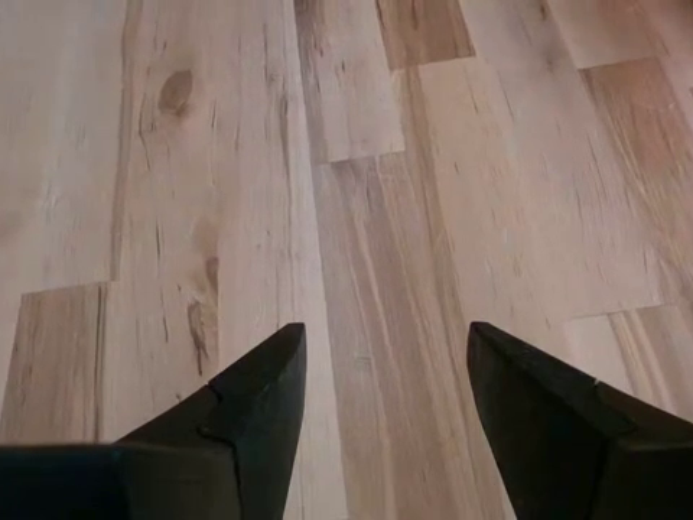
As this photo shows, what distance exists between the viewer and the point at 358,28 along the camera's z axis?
9.72 inches

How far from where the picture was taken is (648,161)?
0.198 metres

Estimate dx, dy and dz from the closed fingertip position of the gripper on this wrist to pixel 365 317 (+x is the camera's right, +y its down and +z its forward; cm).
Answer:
(-0.4, 0.4, 7.4)

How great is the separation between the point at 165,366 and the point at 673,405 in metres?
0.186

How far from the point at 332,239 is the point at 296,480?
0.094 meters

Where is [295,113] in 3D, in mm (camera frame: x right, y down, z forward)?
(-25, -72, 228)

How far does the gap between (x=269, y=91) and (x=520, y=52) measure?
0.126m

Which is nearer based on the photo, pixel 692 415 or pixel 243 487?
pixel 243 487

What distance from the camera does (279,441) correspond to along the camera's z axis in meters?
0.081

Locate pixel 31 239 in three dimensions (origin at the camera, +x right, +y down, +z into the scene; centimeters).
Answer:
(-14.5, -1.0, 21.4)

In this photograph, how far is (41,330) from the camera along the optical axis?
195 mm

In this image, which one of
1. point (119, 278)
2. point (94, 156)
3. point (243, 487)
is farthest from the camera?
point (94, 156)

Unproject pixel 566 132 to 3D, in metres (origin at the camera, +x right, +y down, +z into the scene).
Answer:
(0.099, -0.057, 0.208)

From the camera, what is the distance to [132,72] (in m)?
0.251

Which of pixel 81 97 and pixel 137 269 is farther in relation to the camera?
pixel 81 97

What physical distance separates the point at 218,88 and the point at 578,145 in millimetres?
176

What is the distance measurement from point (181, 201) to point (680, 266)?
210mm

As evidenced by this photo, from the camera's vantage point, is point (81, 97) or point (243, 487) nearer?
point (243, 487)

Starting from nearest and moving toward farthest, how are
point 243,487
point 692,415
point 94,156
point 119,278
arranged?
point 243,487 → point 692,415 → point 119,278 → point 94,156

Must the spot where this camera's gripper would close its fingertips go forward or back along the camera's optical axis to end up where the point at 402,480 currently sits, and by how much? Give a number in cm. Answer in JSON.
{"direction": "forward", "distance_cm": 4.9}

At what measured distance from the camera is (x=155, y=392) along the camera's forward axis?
0.589 ft

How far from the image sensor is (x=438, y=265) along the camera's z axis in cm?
18.9

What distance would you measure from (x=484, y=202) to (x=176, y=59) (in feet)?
0.590

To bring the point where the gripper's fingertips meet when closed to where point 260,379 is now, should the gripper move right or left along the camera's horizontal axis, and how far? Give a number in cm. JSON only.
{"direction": "left", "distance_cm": 2.6}

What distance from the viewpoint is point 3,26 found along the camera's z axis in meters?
0.277

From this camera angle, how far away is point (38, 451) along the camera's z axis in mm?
36

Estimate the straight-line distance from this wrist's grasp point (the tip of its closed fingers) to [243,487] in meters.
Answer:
0.054
